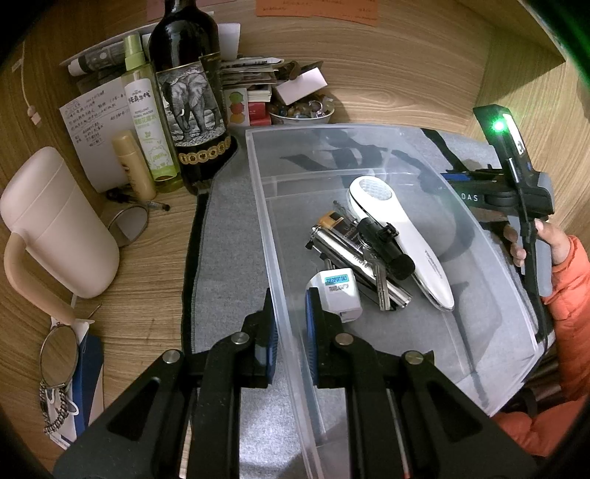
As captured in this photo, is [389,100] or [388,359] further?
[389,100]

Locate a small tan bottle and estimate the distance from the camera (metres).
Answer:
(135,166), 0.216 metres

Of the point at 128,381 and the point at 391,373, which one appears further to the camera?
the point at 128,381

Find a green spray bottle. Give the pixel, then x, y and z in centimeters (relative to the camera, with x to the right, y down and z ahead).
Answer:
(148, 118), at (-16.2, -13.2, 18.5)

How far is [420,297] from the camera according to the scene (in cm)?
17.5

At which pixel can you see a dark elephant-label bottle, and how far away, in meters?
(192, 111), 0.172 meters

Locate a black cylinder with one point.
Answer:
(387,247)

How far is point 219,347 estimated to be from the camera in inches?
2.80

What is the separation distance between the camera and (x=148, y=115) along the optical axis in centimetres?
18.2

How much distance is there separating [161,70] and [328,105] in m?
0.254

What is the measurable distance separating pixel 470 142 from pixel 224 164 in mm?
504

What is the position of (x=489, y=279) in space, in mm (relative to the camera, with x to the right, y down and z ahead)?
(215, 46, 180)

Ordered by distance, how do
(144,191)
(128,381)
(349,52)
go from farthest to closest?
1. (349,52)
2. (144,191)
3. (128,381)

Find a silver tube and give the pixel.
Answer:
(354, 265)

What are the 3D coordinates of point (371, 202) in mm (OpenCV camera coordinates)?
(67, -32, 191)

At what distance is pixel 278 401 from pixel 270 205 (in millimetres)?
182

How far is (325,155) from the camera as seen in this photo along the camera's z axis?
22.0cm

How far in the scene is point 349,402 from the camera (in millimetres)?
54

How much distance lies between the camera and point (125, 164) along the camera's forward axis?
0.687ft

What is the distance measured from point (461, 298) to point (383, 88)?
39.9cm

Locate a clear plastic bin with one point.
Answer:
(261, 206)

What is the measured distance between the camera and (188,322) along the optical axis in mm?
163

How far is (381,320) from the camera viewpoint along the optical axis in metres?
0.164
